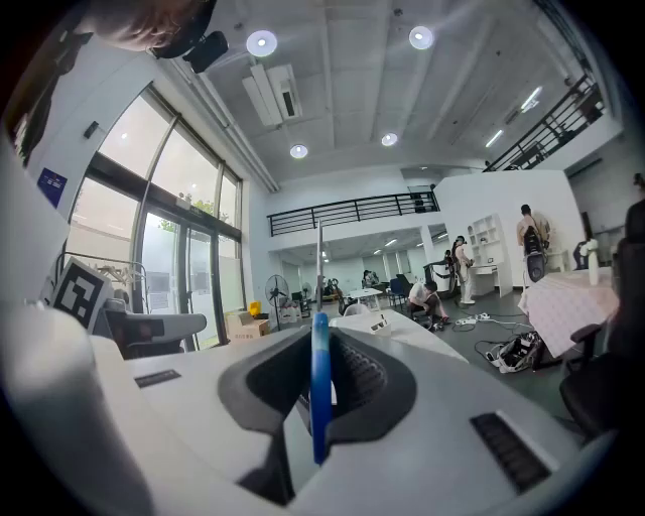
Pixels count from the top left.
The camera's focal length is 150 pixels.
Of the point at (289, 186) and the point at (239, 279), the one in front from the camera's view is the point at (239, 279).
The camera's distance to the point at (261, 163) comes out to 3.8 meters.
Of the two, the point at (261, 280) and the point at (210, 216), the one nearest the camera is the point at (210, 216).
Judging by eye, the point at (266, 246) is 4.6 meters from the camera.
